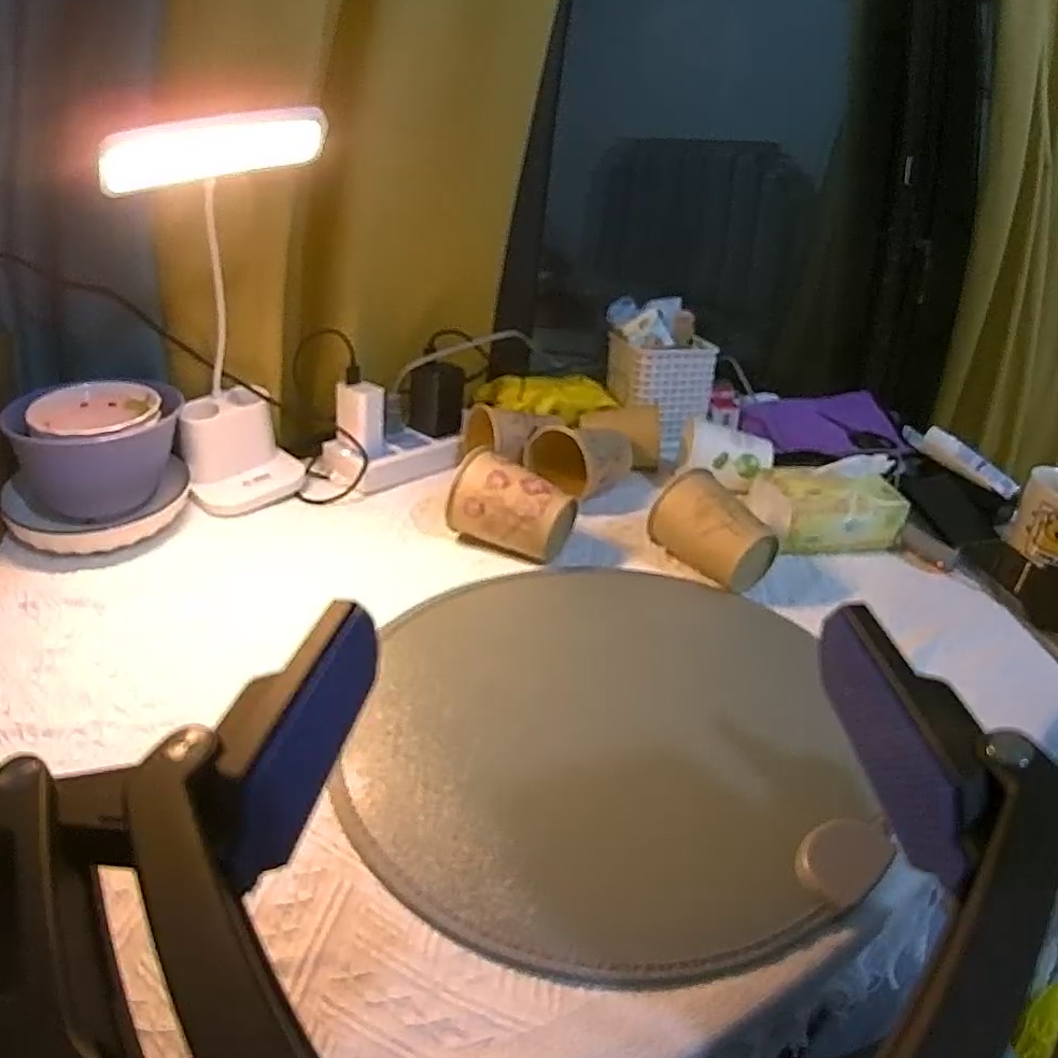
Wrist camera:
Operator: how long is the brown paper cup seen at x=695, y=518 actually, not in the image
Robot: roughly 99 mm
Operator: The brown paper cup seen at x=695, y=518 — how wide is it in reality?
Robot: roughly 60 mm
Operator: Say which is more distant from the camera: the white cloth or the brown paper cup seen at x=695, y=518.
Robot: the brown paper cup
